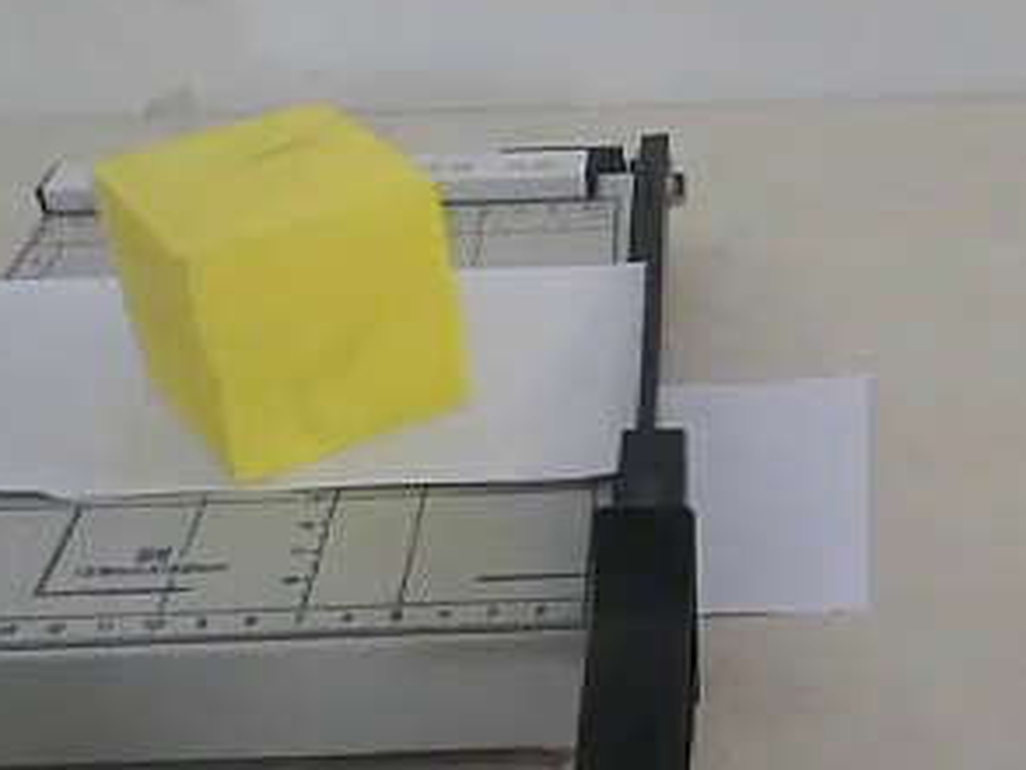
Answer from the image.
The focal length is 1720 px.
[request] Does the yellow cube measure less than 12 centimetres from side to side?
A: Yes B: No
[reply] A
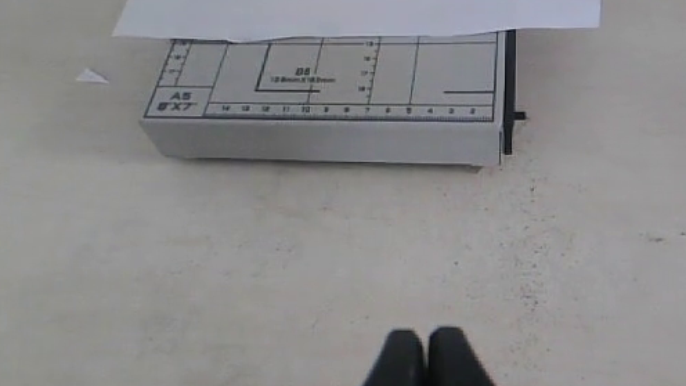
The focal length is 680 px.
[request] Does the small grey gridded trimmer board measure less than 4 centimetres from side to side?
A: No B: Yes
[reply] A
